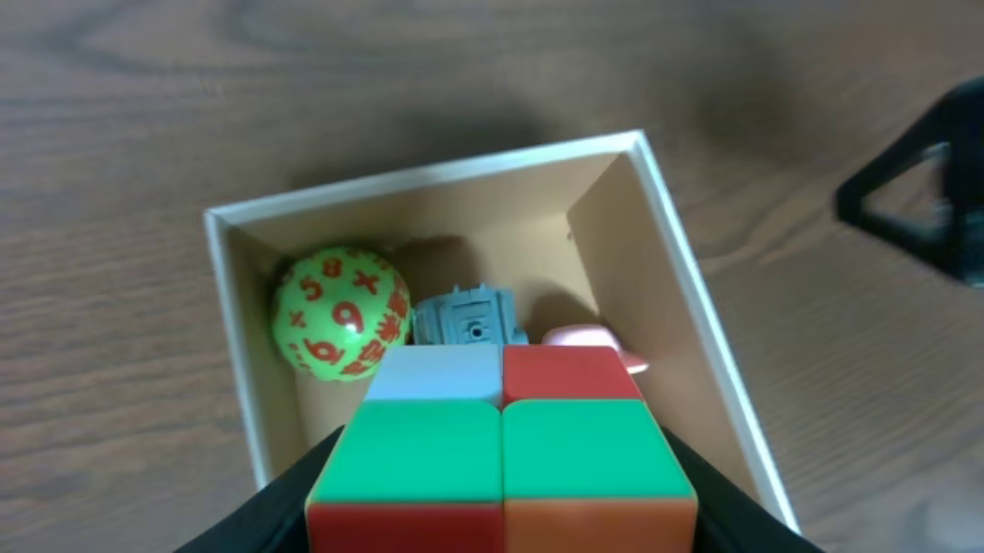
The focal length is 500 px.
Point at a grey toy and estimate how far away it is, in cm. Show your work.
Location: (468, 320)
Opposite edges: (414, 314), (515, 314)
Apparent span = 515 - 414 = 101 px
True span: about 4.7 cm
Depth = focal length * true span / apparent span = 500 * 4.7 / 101 = 23.3 cm
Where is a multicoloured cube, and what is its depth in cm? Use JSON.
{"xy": [500, 452], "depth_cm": 7.0}
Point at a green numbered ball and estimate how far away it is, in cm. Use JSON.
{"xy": [342, 312], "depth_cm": 21.4}
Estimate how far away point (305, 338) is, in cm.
21.4
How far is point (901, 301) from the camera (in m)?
0.36
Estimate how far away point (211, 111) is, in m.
0.29
